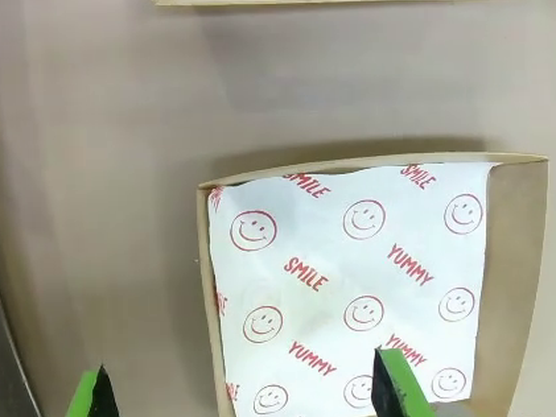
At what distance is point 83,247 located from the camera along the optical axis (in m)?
0.19

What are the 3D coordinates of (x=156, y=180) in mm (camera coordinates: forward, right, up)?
(181, -47, 11)

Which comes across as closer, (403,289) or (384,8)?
(384,8)

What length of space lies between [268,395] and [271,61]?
148 mm

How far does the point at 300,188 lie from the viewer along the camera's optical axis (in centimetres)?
18.6

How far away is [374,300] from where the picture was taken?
20.3 centimetres

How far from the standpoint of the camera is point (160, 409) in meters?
0.21

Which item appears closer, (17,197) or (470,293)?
(17,197)

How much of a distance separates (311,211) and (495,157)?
77 millimetres

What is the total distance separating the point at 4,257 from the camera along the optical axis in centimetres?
18.4

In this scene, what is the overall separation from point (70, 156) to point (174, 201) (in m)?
0.05

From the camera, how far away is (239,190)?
0.605 feet

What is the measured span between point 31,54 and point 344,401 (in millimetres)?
208

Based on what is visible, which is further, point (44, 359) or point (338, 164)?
point (44, 359)

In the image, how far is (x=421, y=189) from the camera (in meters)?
0.19

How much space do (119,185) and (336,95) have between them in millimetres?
91

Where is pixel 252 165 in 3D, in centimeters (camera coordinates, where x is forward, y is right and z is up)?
(18.3, -1.0, 1.6)

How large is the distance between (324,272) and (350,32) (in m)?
0.10

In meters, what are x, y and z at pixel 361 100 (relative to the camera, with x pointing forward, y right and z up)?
(0.179, 0.032, 0.041)

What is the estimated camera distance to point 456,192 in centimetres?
19.3

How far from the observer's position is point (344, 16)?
16.9 centimetres
